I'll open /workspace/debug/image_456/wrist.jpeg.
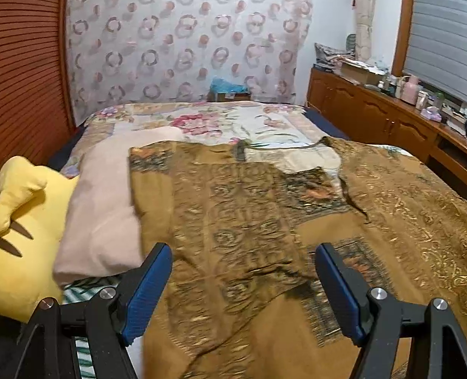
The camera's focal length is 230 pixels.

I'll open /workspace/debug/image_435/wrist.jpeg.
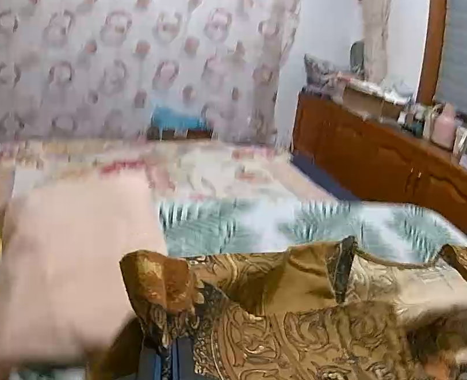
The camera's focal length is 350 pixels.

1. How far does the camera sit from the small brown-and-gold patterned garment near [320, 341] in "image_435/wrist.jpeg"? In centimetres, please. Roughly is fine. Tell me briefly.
14 centimetres from the camera.
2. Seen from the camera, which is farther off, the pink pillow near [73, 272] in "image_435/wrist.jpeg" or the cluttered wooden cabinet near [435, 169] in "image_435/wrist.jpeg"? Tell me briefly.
That would be the cluttered wooden cabinet.
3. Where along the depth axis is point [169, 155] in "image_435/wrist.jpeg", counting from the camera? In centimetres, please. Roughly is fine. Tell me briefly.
Roughly 143 centimetres from the viewpoint.
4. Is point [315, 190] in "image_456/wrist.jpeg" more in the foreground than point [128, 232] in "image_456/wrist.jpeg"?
nope
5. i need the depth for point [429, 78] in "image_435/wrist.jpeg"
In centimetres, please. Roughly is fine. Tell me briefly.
Its depth is about 191 centimetres.
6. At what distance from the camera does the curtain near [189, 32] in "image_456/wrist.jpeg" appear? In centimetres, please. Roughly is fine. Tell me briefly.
I'd say 161 centimetres.
